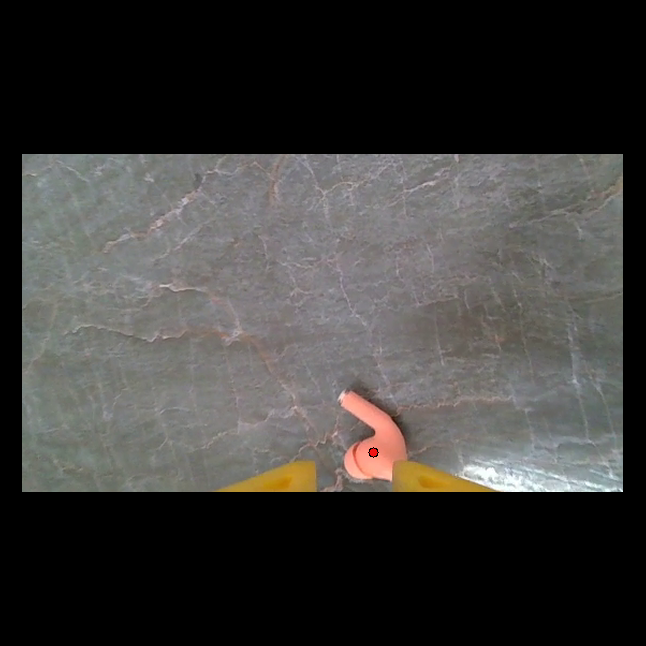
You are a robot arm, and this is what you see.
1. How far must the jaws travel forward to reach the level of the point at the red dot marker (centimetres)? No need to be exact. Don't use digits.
Three centimetres
